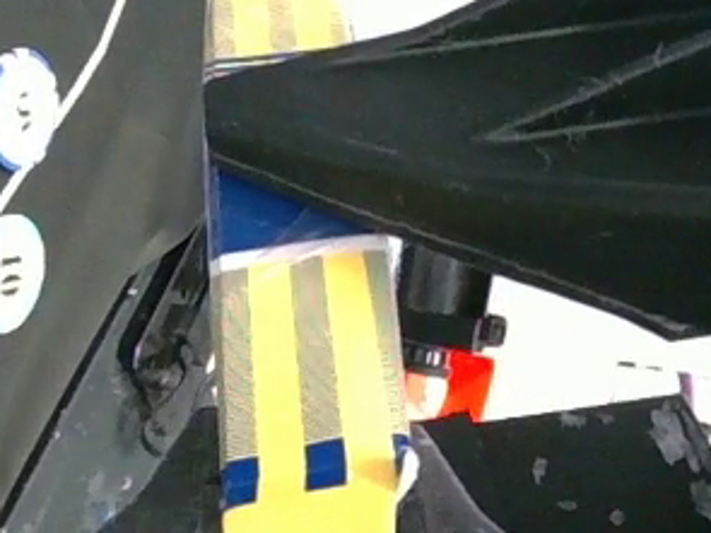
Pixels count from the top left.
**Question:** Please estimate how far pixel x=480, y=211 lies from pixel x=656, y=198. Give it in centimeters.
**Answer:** 1.9 centimeters

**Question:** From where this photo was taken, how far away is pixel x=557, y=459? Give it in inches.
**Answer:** 7.0 inches

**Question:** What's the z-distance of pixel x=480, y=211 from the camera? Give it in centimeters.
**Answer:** 10.9 centimeters

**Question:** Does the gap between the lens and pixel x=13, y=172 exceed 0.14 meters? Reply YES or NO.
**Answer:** YES

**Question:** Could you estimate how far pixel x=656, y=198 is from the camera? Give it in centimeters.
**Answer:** 9.8 centimeters

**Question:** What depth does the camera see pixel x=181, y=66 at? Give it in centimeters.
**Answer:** 45.3 centimeters

